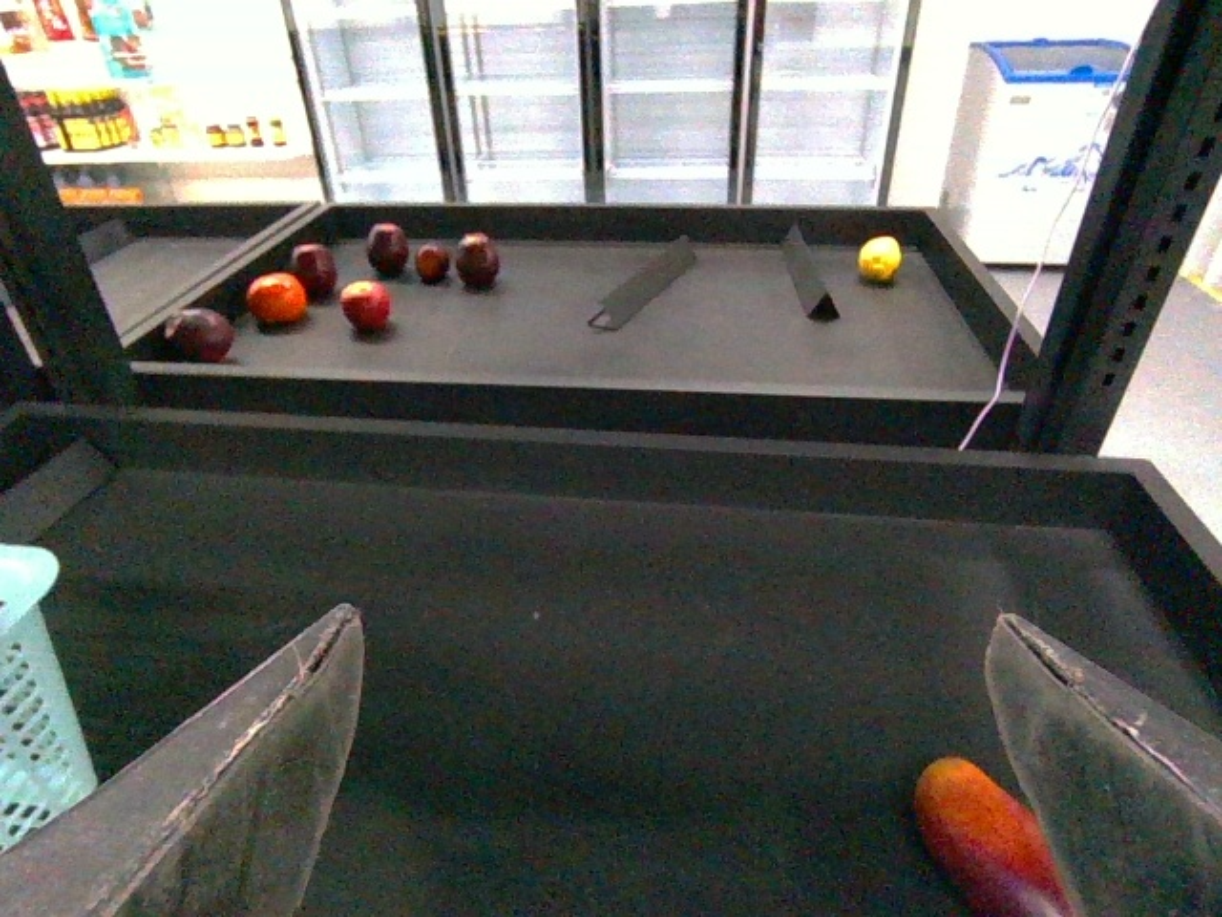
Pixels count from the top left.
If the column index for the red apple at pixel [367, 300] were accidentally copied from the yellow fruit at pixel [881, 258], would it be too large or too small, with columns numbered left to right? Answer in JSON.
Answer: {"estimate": "too large"}
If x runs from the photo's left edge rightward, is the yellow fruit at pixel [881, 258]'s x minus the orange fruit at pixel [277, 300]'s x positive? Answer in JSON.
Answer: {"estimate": "yes"}
